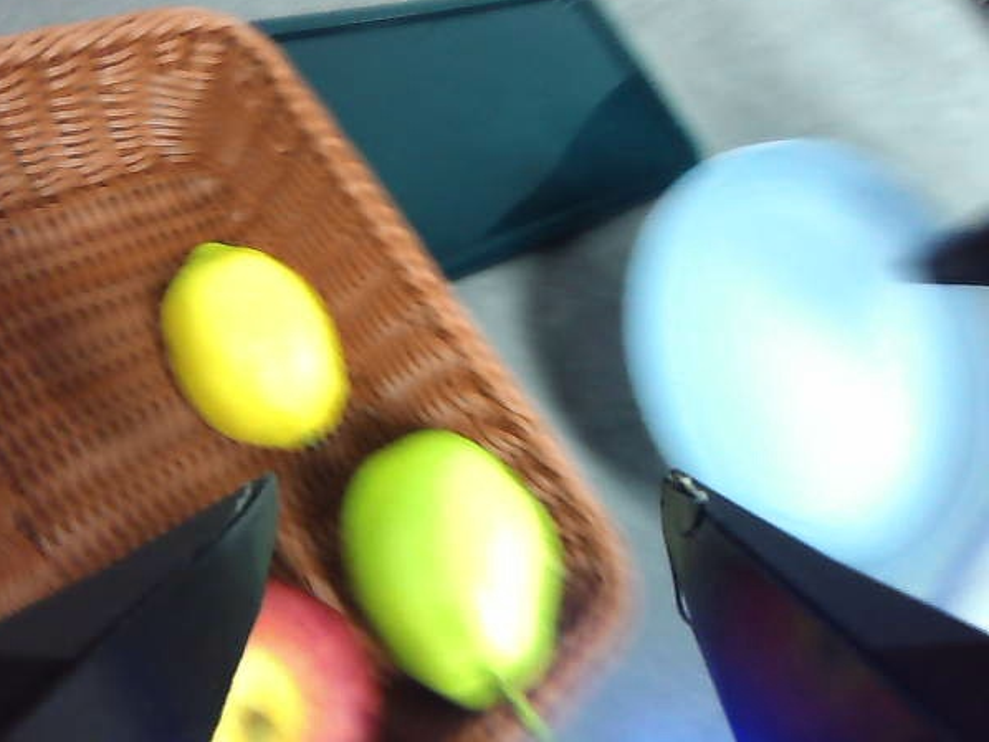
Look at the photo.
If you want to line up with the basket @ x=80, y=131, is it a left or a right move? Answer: Left
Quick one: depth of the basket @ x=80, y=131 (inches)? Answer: 11.7 inches
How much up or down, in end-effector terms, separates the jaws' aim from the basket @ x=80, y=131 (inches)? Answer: 1.9 inches up
